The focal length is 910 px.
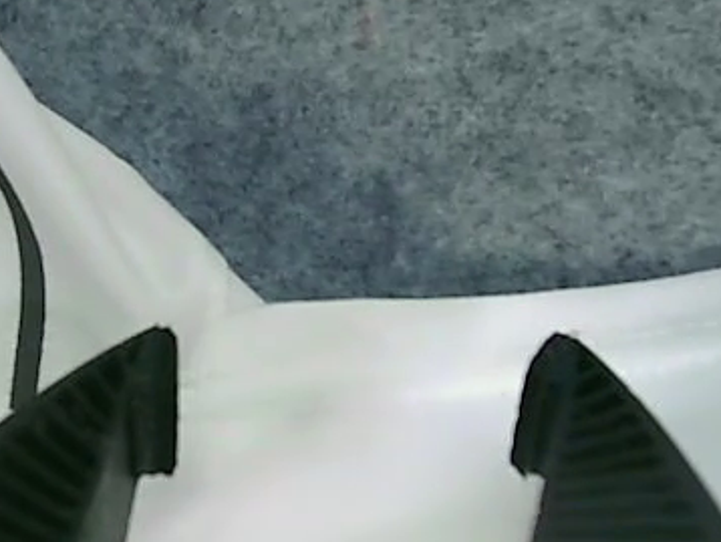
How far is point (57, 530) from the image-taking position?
0.092 metres

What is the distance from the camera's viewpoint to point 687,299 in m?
0.166

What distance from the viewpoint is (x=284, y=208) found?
0.166 metres

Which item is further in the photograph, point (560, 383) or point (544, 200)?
point (544, 200)

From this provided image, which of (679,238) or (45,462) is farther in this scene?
(679,238)

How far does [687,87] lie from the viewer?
17.0 cm

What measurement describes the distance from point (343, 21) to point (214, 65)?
2.5cm

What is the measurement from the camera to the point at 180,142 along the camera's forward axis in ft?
0.545

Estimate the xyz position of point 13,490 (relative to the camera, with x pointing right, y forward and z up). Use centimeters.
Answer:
(-3.6, 9.5, -2.3)

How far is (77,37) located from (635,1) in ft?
0.341

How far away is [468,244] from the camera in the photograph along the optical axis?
168mm

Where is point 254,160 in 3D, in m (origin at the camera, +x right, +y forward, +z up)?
(-0.019, 0.166, 0.020)

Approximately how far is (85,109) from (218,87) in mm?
26

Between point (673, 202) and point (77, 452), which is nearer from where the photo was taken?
point (77, 452)

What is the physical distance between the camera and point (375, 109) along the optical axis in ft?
0.547

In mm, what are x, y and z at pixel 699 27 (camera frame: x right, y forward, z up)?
(61, 170, 44)

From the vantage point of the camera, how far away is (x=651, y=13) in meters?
0.170

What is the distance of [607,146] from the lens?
16.9cm

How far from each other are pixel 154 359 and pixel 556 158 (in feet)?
0.281

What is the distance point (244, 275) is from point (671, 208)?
0.250 ft

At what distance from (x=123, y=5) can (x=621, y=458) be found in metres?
0.119
